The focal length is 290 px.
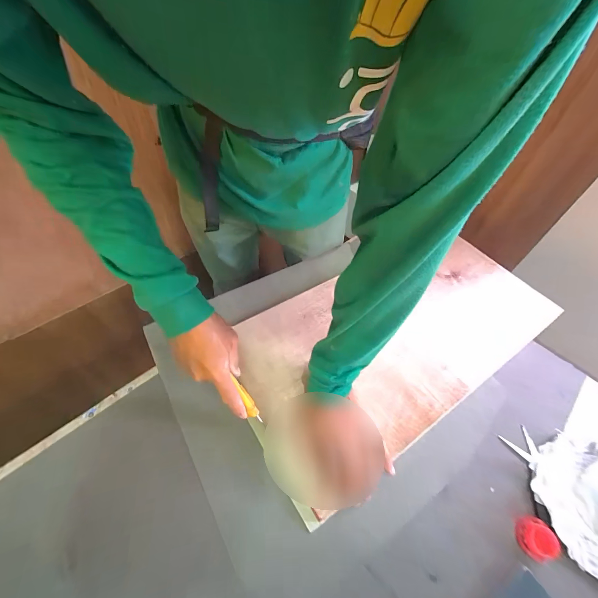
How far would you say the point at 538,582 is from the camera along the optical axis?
0.324 m

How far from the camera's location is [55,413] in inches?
27.11

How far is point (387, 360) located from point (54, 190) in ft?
1.587

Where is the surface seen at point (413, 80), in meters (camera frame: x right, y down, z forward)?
(0.072, -0.137, 0.180)

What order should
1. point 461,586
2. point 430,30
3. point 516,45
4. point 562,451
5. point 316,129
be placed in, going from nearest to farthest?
point 516,45
point 430,30
point 316,129
point 461,586
point 562,451

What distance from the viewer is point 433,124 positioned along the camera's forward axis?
0.180 metres

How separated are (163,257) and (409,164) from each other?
252 millimetres

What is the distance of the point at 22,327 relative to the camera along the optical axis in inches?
23.91

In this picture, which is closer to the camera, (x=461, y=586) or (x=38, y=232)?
(x=461, y=586)

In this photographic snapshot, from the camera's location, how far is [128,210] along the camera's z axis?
29.4 centimetres

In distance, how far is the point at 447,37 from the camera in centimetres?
15.6

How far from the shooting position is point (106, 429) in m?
0.442

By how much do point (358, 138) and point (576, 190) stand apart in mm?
611

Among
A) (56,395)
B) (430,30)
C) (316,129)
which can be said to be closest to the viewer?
(430,30)

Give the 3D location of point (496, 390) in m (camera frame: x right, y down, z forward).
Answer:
(0.342, 0.158, 0.499)

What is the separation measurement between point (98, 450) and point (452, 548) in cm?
50.1

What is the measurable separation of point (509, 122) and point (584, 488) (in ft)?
1.603

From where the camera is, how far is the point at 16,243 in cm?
50.6

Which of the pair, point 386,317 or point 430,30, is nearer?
point 430,30

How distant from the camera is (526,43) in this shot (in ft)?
0.449

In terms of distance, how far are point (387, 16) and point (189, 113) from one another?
30.3cm

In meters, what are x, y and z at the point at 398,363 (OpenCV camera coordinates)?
(0.167, 0.109, 0.484)

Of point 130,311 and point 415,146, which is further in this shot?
point 130,311
